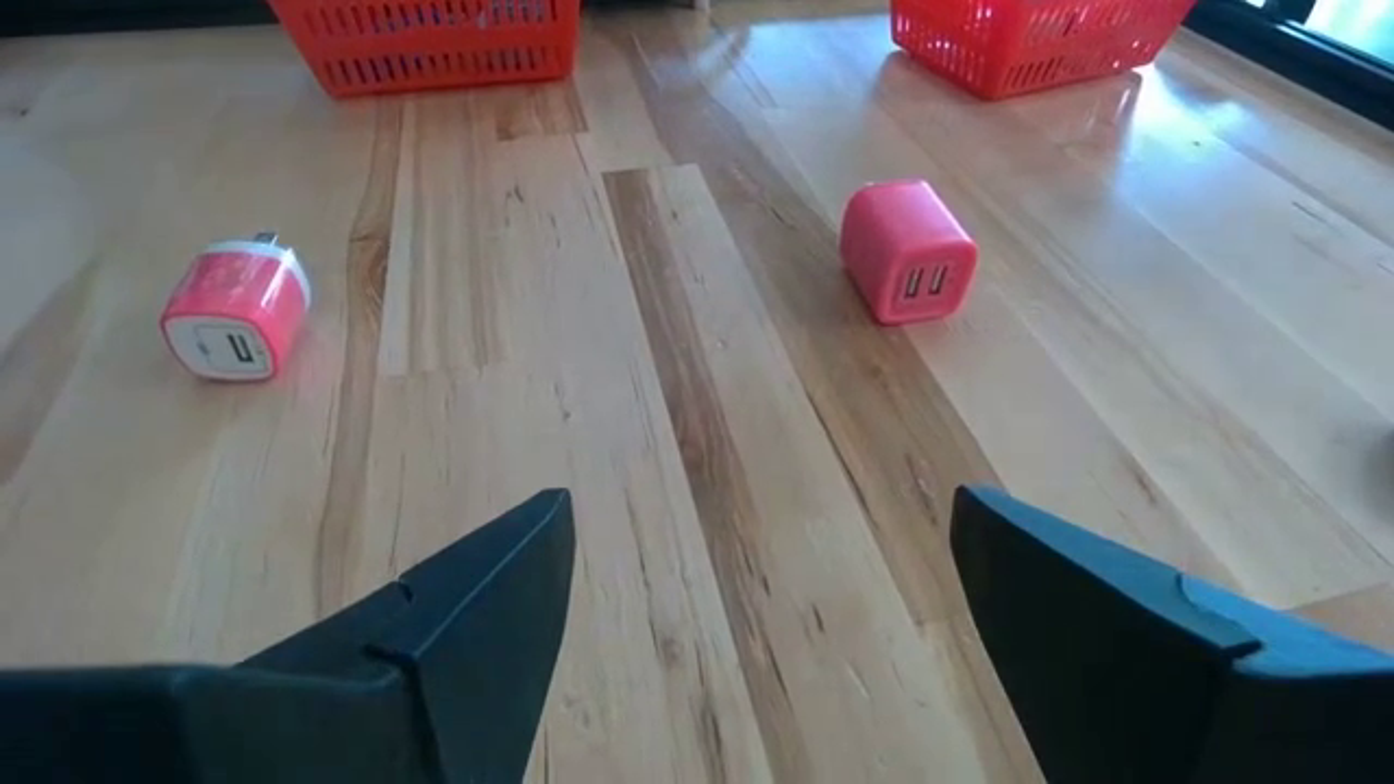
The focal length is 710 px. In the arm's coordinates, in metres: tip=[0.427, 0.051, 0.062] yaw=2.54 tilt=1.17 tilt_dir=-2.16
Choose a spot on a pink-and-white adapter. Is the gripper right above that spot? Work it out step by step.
Pink-and-white adapter: pixel (231, 312)
Where the gripper would land: (768, 702)
Offset right in the picture: about -0.151 m
Offset up in the picture: about 0.096 m
Picture right, in the arm's axes = (cos(yaw), sin(yaw)) = (cos(2.54), sin(2.54)) = (-0.824, 0.566)
Picture up, in the arm's axes = (-sin(yaw), cos(yaw)) = (-0.566, -0.824)
Move = offset right * picture right + offset up * picture up = -0.151 * (-0.824, 0.566) + 0.096 * (-0.566, -0.824) = (0.070, -0.165) m
Target = tip + move = (0.427, 0.051) + (0.070, -0.165) = (0.497, -0.114) m
Length of the move = sqrt(0.070^2 + (-0.165)^2) = 0.179 m
Lined up (within 0.02 m)? 0.179 >= 0.02, so no
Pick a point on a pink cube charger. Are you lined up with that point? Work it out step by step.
Pink cube charger: pixel (911, 249)
Where the gripper would land: (768, 702)
Offset right in the picture: about 0.052 m
Offset up in the picture: about 0.129 m
Picture right, in the arm's axes = (cos(yaw), sin(yaw)) = (cos(2.54), sin(2.54)) = (-0.824, 0.566)
Picture up, in the arm's axes = (-sin(yaw), cos(yaw)) = (-0.566, -0.824)
Move = offset right * picture right + offset up * picture up = 0.052 * (-0.824, 0.566) + 0.129 * (-0.566, -0.824) = (-0.116, -0.077) m
Target = tip + move = (0.427, 0.051) + (-0.116, -0.077) = (0.311, -0.026) m
Length of the move = sqrt((-0.116)^2 + (-0.077)^2) = 0.139 m
Lined up (within 0.02 m)? 0.139 >= 0.02, so no
